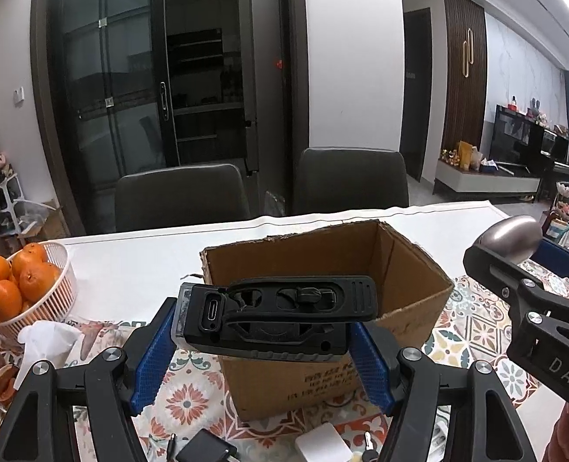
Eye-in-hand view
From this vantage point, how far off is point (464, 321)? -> 0.360 meters
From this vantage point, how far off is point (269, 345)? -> 0.089 meters
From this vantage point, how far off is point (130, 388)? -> 0.058 meters
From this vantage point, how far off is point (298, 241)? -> 0.311 meters
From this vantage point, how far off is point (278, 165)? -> 1.665 meters
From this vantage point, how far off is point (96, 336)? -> 0.263 meters
